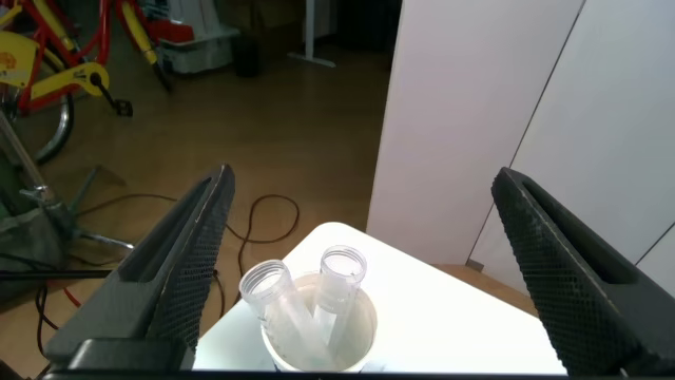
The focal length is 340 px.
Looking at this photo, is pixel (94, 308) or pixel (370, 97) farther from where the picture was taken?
pixel (370, 97)
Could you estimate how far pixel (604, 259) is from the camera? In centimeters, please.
8 cm
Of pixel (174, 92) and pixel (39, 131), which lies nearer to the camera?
pixel (39, 131)
